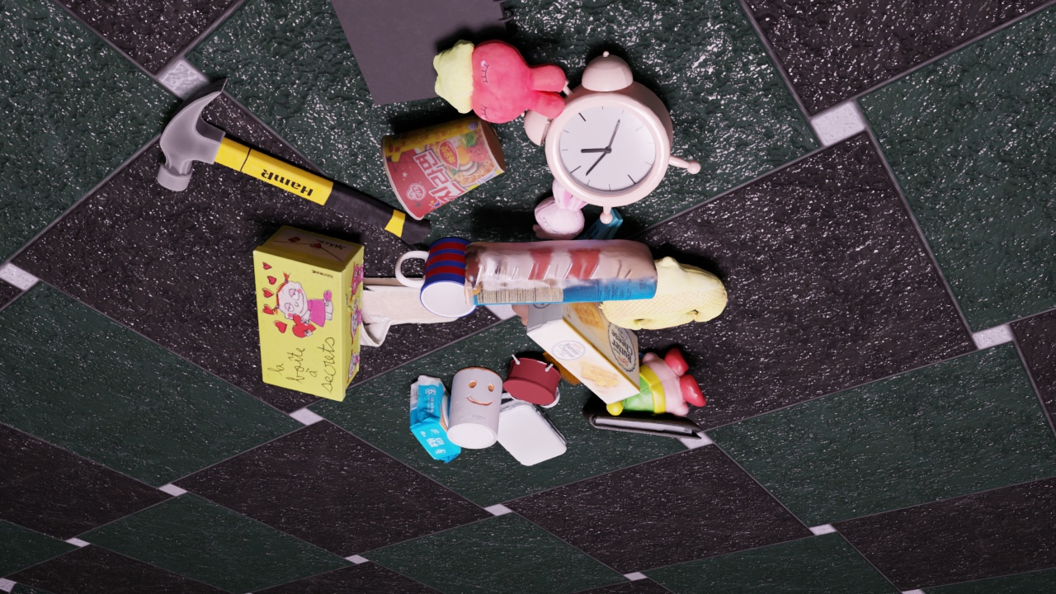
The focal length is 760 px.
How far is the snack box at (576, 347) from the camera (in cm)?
105.1
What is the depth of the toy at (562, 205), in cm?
91.0
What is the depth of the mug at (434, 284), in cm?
98.5
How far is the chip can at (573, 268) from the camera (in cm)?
91.3
